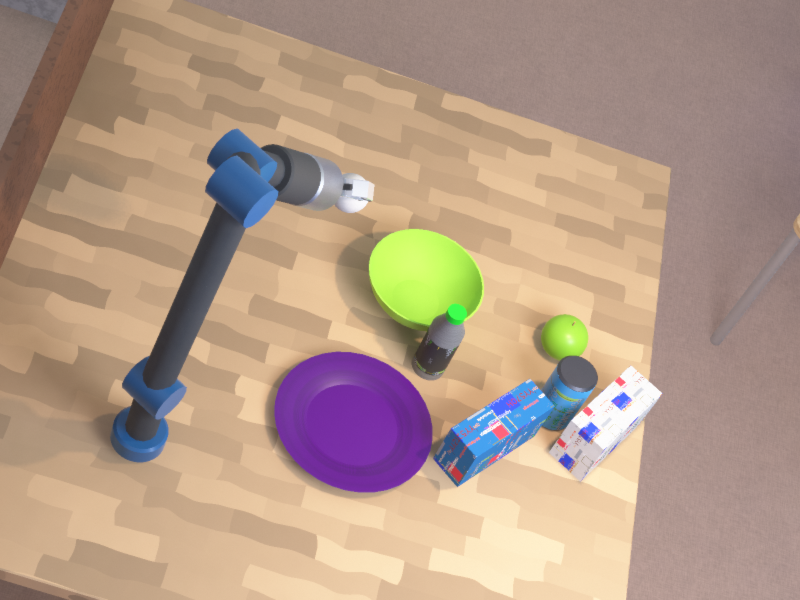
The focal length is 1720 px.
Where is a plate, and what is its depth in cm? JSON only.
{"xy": [353, 422], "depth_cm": 258.6}
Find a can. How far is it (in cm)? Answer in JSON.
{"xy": [568, 390], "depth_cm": 260.0}
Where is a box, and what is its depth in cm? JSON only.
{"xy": [493, 432], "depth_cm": 254.0}
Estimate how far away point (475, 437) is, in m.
2.53
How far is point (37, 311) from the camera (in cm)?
254.5
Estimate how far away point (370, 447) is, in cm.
256.9
